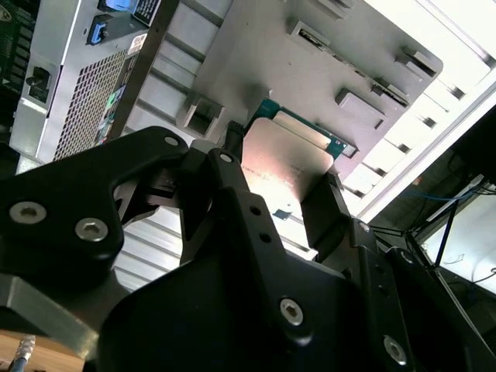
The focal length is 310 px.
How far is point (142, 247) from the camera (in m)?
0.468
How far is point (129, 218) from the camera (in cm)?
10.3
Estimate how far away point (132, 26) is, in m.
0.263
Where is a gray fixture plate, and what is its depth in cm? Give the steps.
Pixel: (253, 54)
Edge pixels: (210, 48), (389, 100)
Apparent size = √((389 − 210)² + (100 − 48)²) = 186 px
Real size ≈ 19.1 cm
Depth = focal length × real size / apparent size = 310 × 19.1 / 186 = 31.8 cm
